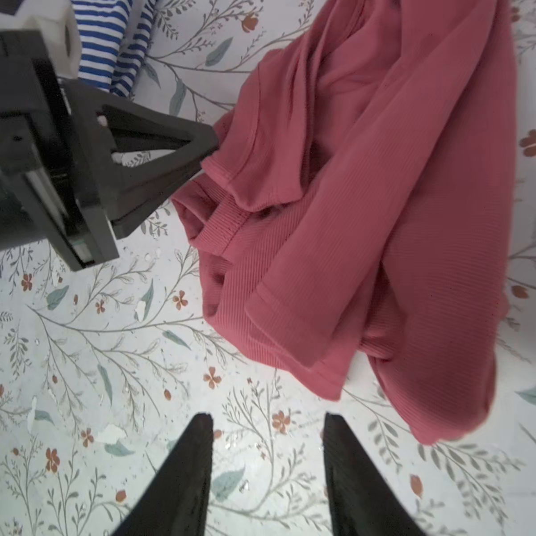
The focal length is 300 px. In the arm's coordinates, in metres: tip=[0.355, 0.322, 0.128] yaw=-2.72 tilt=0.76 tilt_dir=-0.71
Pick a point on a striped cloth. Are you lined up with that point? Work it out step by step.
Striped cloth: pixel (115, 27)
Where the gripper would land if lowered straight down: (321, 390)
Gap right in the picture ≈ -0.178 m
Gap up in the picture ≈ 0.282 m
Picture right, in the arm's axes = (cos(yaw), sin(yaw)) = (cos(-2.72), sin(-2.72)) = (-0.912, -0.409)
Picture up, in the arm's axes = (-sin(yaw), cos(yaw)) = (0.409, -0.912)
Move = gap right × picture right + gap up × picture up = -0.178 × (-0.912, -0.409) + 0.282 × (0.409, -0.912) = (0.278, -0.184) m
New position = tip + move = (0.355, 0.322) + (0.278, -0.184) = (0.633, 0.138) m
Length of the move = √(0.278² + (-0.184)²) = 0.333 m
Lined up (within 0.02 m)? 0.333 ≥ 0.02, so no
